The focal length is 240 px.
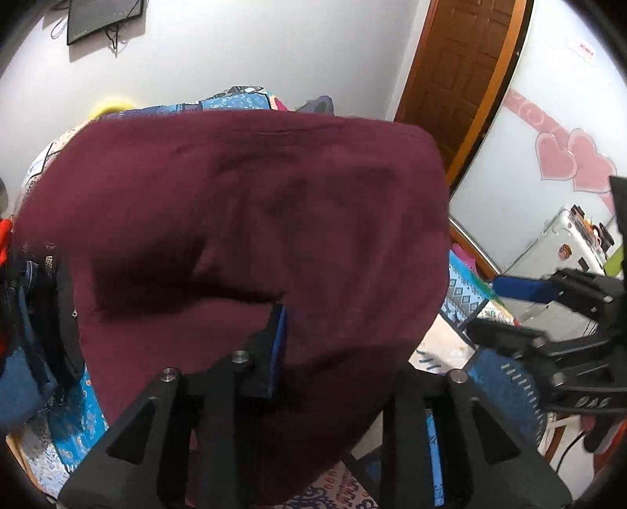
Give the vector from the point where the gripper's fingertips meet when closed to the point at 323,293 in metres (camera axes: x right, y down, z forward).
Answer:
(0.005, -0.014, -0.010)

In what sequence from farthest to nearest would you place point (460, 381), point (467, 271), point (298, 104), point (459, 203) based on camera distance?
point (298, 104) → point (459, 203) → point (467, 271) → point (460, 381)

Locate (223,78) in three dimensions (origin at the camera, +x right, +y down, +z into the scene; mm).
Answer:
(-495, -939, 983)

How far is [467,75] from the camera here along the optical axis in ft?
3.483

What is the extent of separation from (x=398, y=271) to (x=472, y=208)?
46.70 inches

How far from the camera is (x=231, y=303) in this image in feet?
0.430

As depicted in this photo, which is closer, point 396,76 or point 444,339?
point 444,339

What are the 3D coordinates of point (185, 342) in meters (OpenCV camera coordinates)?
(-0.074, 0.052, 0.116)

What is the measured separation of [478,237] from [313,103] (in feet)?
3.849

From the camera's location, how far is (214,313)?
12.7 centimetres

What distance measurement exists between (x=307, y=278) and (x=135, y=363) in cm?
12.2

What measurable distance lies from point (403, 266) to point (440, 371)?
119mm

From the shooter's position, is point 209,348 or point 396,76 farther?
point 396,76

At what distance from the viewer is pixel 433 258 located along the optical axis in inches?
4.78

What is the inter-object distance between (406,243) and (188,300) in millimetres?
131

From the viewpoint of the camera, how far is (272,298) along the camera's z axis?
0.424 ft

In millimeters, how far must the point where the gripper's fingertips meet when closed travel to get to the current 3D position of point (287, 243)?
42

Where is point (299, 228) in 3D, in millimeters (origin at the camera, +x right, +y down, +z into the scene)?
(-8, -13, 133)

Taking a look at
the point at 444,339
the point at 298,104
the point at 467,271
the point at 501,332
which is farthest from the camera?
the point at 298,104

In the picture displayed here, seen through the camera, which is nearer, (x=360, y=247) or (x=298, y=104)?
(x=360, y=247)

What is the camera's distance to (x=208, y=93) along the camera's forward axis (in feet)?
3.294

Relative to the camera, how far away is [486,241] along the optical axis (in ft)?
3.270

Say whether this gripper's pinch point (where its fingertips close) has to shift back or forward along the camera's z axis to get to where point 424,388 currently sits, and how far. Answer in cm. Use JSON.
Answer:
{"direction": "back", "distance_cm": 6.5}

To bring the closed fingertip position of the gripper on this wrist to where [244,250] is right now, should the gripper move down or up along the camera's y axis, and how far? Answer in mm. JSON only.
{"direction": "up", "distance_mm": 36}

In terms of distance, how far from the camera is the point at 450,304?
239 millimetres

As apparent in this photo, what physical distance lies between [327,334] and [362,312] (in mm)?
20

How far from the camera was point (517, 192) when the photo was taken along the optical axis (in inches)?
29.69
